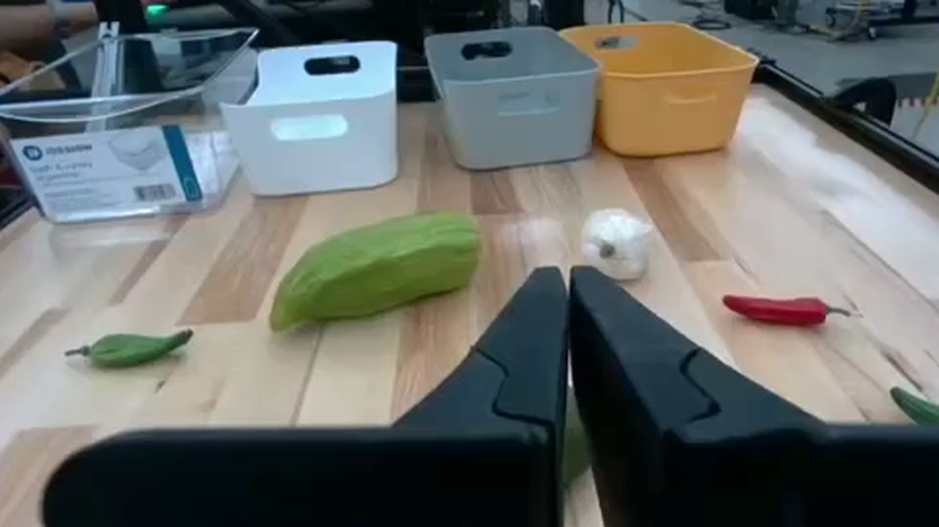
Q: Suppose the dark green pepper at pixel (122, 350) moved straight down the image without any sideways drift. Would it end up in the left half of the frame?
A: Yes.
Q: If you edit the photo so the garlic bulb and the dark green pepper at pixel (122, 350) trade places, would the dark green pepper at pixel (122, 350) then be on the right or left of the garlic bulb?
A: Right.
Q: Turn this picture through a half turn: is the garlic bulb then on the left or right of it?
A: Left.
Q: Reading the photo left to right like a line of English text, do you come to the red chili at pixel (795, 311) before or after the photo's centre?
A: After.
